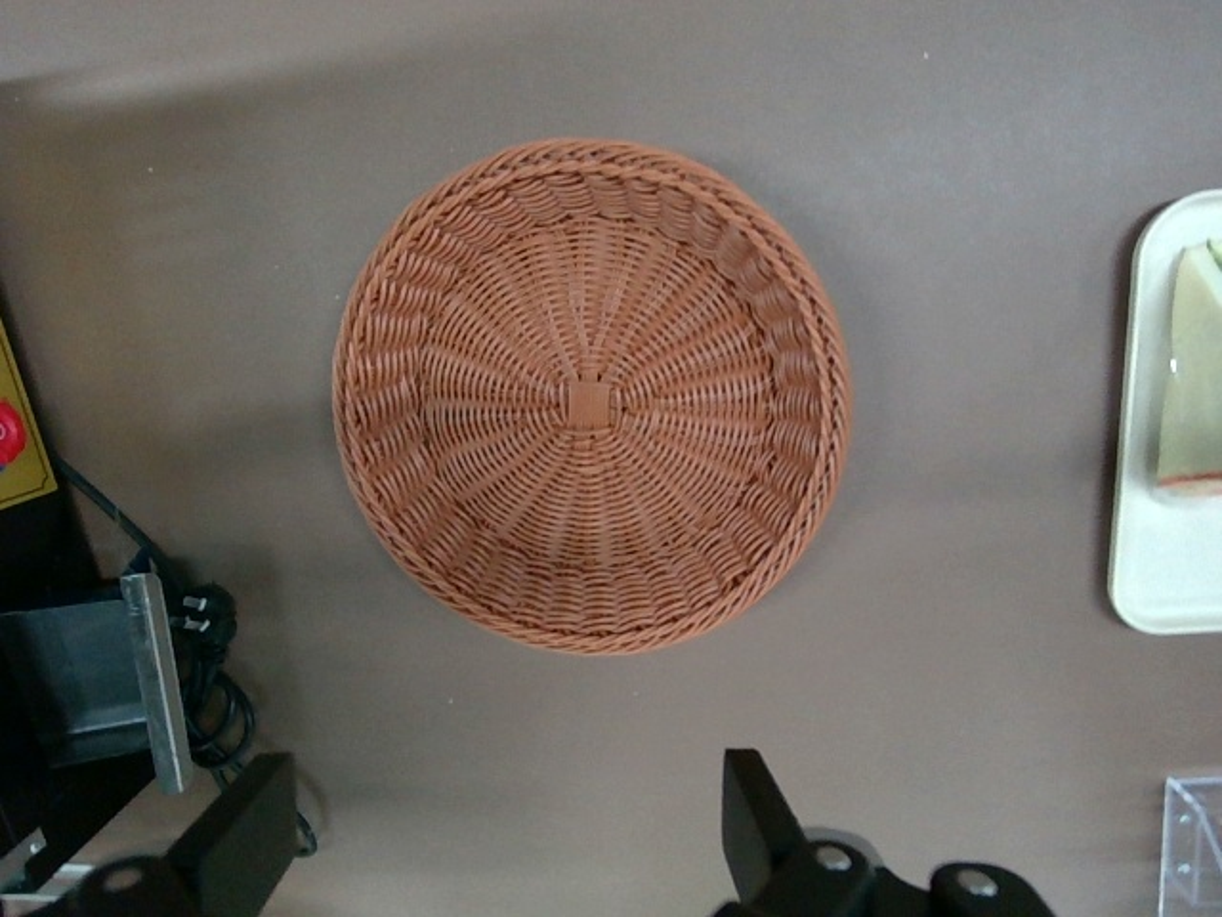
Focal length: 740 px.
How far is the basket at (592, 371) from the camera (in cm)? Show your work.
Actual size ≈ 28.9 cm
Edges: (335, 396), (848, 396)
Apparent size = 848 − 335 = 513 px
Depth = focal length × actual size ÷ apparent size = 740 × 28.9 ÷ 513 = 41.7 cm
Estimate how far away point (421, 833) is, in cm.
57.1
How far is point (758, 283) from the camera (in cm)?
41.3
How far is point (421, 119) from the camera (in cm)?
43.6
